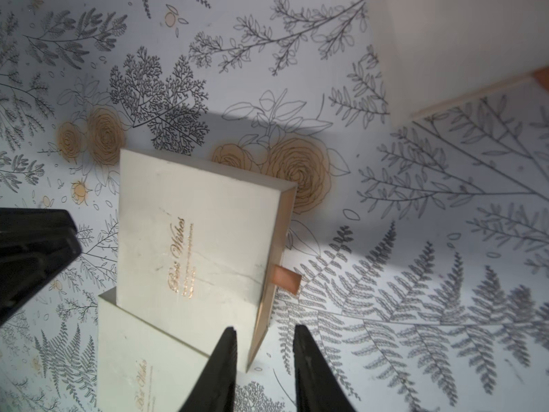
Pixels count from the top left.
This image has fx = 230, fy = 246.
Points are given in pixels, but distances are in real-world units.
The vector from the point at (350, 367) to the point at (354, 384) has a length of one centimetre.
The vector from the point at (535, 388) to the point at (420, 119) has a length of thirteen centimetres.
The vector from the point at (299, 281) to the point at (117, 231) has a length of fifteen centimetres.
Of the point at (90, 71) and the point at (299, 281), the one with the larger depth is the point at (90, 71).
